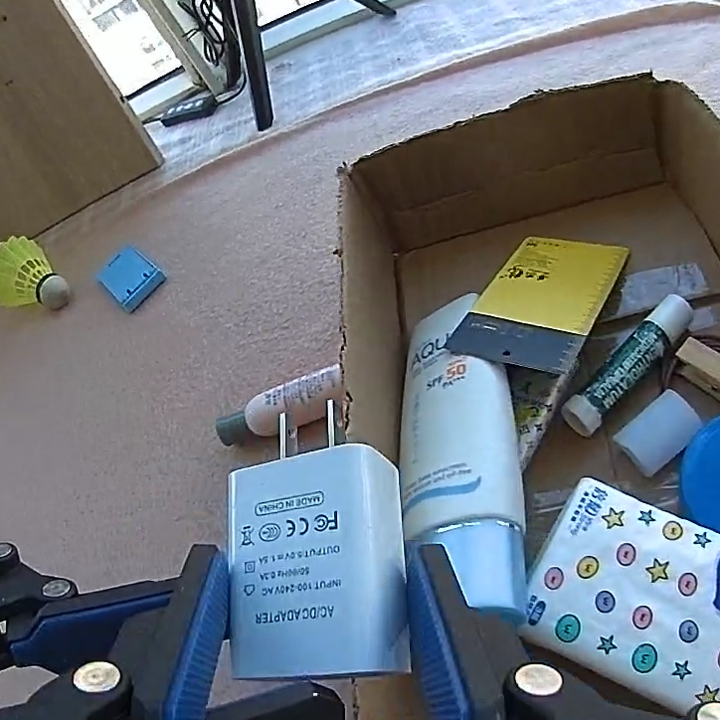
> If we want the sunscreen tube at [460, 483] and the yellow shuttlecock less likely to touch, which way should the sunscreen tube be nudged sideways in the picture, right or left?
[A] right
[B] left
A
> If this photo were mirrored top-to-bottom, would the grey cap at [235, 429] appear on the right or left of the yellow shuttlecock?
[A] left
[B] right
B
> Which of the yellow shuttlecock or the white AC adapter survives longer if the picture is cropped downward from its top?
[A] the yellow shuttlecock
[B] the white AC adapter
B
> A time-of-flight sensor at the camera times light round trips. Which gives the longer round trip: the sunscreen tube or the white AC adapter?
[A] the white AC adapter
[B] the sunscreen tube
B
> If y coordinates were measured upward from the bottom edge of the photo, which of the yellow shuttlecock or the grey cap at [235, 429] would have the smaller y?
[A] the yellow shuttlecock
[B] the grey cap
B
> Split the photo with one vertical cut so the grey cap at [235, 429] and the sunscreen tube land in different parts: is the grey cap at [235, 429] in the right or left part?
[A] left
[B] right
A
